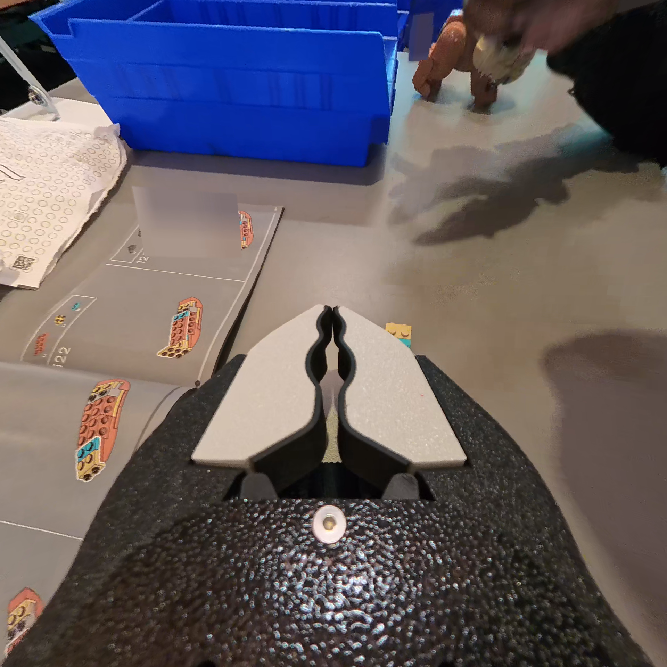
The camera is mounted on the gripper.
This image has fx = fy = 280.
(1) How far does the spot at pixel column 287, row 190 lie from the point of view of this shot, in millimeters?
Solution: 275 millimeters.
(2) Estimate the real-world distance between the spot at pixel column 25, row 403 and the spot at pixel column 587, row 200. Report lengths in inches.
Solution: 17.2 inches.
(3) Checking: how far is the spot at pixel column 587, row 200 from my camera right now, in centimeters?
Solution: 26.3 centimeters.
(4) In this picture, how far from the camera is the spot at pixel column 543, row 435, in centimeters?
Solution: 15.9 centimeters.
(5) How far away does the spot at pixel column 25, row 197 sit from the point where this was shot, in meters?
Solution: 0.237 meters.
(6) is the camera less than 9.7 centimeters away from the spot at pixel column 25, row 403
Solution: No.
